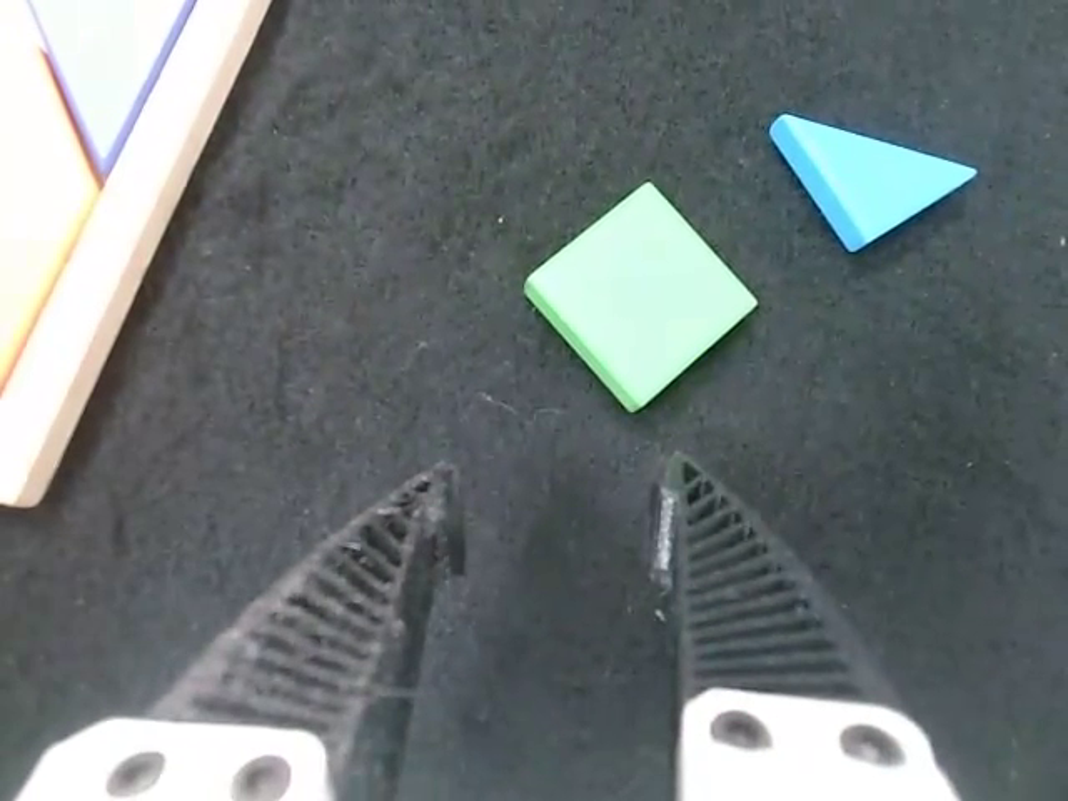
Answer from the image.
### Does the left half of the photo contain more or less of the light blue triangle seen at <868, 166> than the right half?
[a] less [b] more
a

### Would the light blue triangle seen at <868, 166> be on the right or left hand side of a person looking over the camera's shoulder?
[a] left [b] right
b

